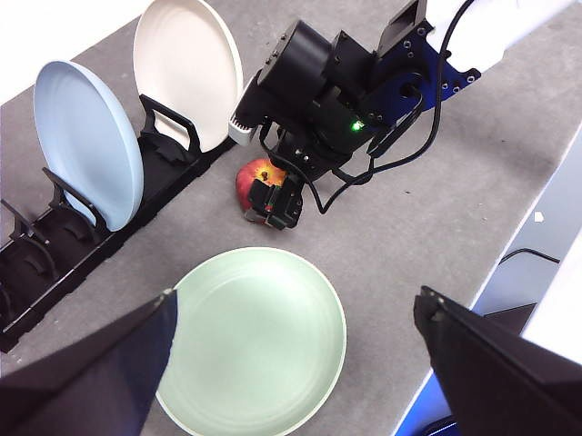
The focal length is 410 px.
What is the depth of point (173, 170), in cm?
57.2
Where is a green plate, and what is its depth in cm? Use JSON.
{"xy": [257, 354], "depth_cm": 42.9}
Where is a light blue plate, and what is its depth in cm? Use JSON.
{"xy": [89, 147], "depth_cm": 50.3}
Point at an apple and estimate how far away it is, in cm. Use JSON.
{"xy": [259, 168], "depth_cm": 49.6}
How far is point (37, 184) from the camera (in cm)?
61.0
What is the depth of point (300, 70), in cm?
32.8
